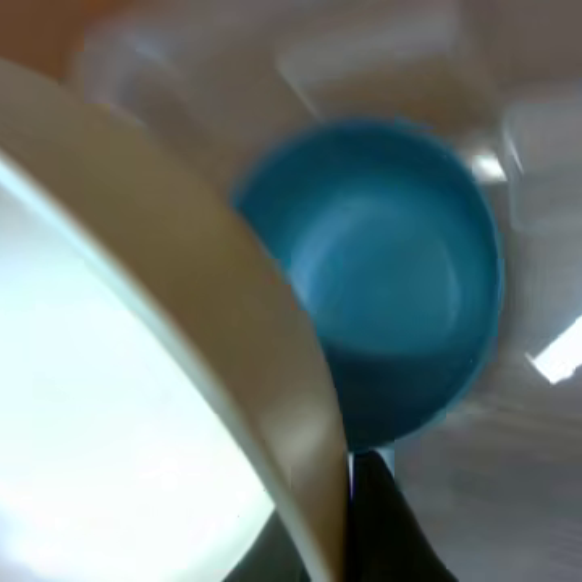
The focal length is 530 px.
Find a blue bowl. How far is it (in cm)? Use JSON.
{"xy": [366, 209], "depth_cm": 30.7}
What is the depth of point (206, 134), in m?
0.319
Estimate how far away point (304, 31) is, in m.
0.250
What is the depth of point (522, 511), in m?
0.273
